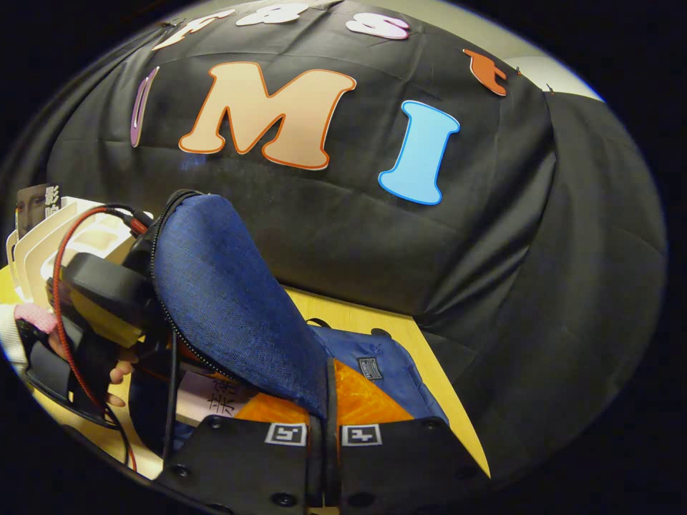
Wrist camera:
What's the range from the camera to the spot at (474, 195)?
543 millimeters.
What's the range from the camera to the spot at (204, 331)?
80 millimeters.
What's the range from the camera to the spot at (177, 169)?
455 millimeters.
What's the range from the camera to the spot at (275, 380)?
86 millimeters.
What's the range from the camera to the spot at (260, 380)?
83 millimeters.
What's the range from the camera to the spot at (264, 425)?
61 millimeters.
